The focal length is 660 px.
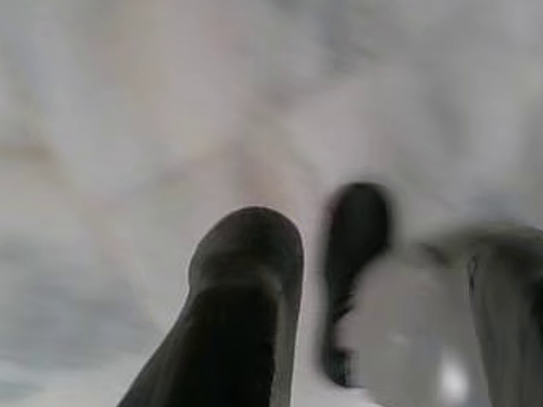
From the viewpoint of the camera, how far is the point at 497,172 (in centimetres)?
62.2

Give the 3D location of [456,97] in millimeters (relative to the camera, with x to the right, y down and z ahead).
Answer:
(180, -102, 621)

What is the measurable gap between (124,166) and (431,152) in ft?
0.971

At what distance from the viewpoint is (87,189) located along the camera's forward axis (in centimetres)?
65.8

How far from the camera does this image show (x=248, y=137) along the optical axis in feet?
2.095

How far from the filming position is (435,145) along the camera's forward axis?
2.041ft

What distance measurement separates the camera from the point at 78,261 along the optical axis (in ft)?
2.160

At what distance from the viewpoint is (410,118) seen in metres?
0.623

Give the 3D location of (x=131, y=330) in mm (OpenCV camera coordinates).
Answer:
(-134, 125, 651)

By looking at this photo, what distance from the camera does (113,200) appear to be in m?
0.654

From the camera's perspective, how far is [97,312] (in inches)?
25.80

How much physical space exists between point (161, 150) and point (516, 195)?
348mm

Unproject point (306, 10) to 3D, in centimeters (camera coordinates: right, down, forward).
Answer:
(3.5, -18.4, 63.1)

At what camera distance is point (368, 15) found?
0.625 m

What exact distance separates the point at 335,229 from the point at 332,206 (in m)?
0.024

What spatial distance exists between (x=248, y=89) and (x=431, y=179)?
195 millimetres
